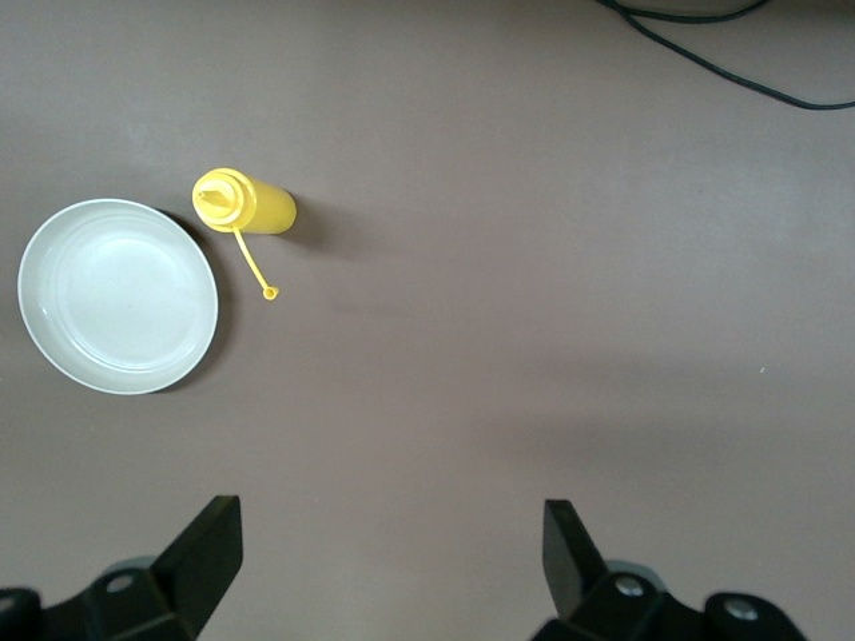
<question>Current distance from fingertips to the yellow squeeze bottle at pixel column 235, row 203?
Options: 15.3 cm | 30.2 cm</question>
<answer>30.2 cm</answer>
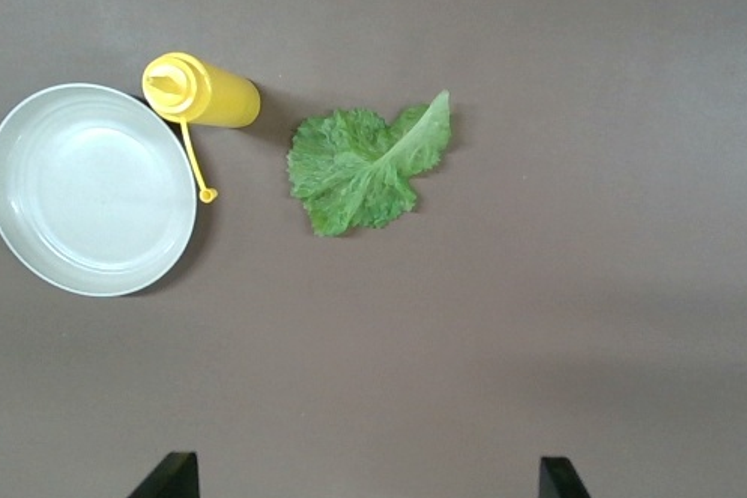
<question>Current distance from fingertips to the yellow squeeze bottle at pixel column 190, row 91?
Options: 32.4 cm | 17.5 cm</question>
<answer>32.4 cm</answer>
